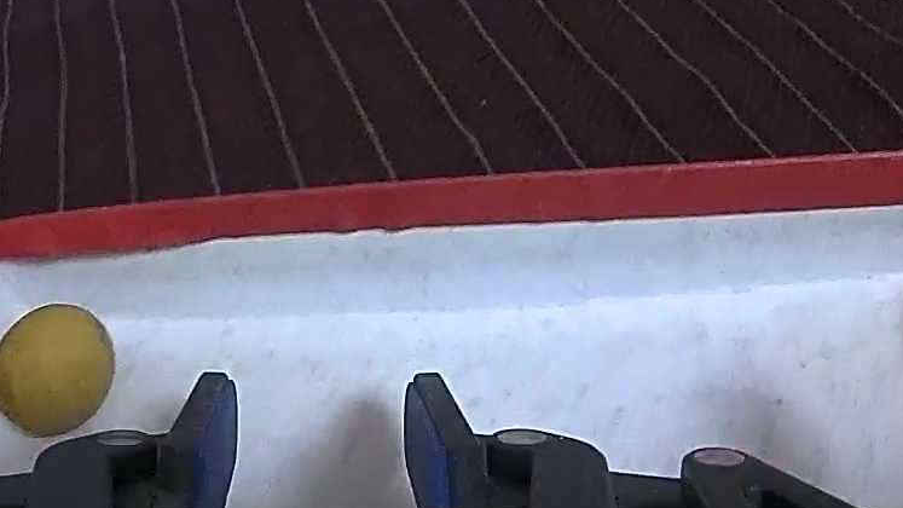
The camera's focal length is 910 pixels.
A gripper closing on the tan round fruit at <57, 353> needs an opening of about 2.7 centimeters.
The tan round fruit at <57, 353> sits 19.3 centimeters from the camera.
